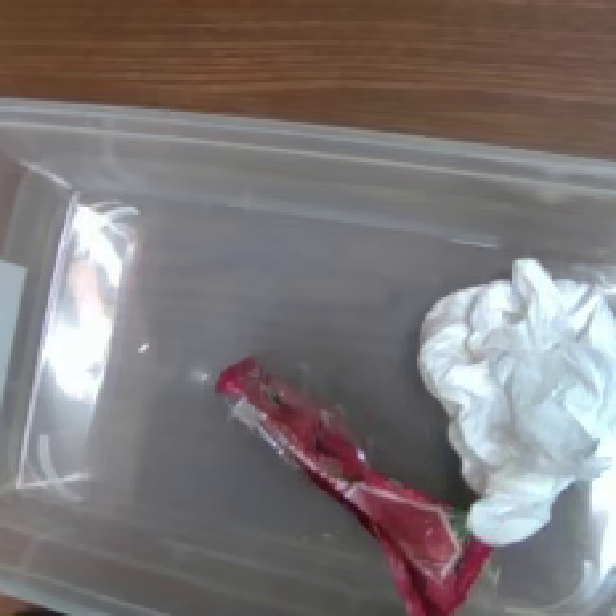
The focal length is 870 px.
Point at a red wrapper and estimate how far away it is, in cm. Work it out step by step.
Position in the image: (434, 556)
Endpoints: (245, 360), (464, 599)
Size in pixels = √((464 - 245)² + (599 - 360)²) = 324 px
Real size ≈ 13.4 cm
Depth = focal length · real size / size in pixels = 870 · 13.4 / 324 = 36.0 cm
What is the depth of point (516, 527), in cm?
32.3
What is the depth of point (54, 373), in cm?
43.1
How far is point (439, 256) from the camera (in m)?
0.380
